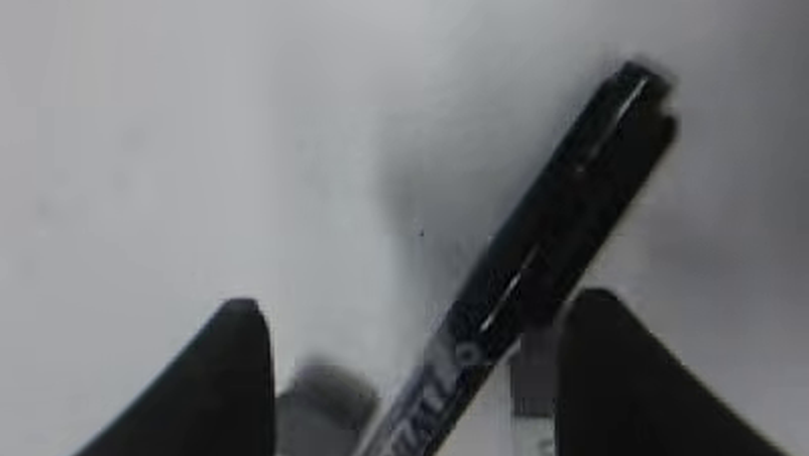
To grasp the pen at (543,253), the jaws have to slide right.
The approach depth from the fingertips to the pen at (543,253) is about 32 mm.
